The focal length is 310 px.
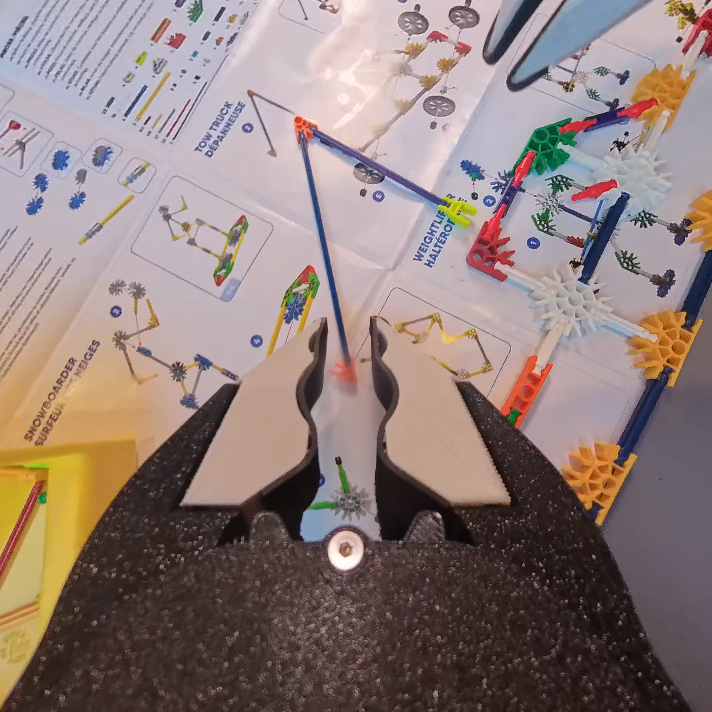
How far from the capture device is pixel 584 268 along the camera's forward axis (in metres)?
0.161

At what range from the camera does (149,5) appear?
0.628ft

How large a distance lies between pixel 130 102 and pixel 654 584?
0.384m

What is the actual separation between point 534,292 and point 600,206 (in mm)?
64

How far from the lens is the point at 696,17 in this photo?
0.582 ft

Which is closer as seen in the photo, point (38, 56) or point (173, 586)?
point (173, 586)

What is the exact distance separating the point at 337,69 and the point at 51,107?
174 mm

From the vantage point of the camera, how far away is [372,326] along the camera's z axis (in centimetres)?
14.4

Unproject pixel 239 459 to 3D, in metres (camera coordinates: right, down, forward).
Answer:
(-0.027, 0.024, 0.072)

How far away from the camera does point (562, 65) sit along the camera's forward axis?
0.584 ft

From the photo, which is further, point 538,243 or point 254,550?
point 538,243

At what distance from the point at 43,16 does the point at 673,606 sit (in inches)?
18.93

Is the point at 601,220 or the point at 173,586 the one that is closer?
the point at 173,586

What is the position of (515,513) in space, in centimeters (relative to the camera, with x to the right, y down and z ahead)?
(3.2, 3.1, 6.2)

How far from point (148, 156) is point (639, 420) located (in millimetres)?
303

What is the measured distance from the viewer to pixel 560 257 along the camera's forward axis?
16.7 cm

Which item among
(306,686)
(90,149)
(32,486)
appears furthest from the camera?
(90,149)

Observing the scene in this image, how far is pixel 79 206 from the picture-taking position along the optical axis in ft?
0.586

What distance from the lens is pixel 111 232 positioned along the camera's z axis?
177 mm

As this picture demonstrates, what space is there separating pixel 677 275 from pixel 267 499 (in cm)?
22.4

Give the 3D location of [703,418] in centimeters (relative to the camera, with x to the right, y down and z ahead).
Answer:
(17.4, 3.1, 15.5)

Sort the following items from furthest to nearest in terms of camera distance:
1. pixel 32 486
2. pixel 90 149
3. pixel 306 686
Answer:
pixel 90 149 > pixel 32 486 > pixel 306 686

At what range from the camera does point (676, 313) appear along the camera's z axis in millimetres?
158
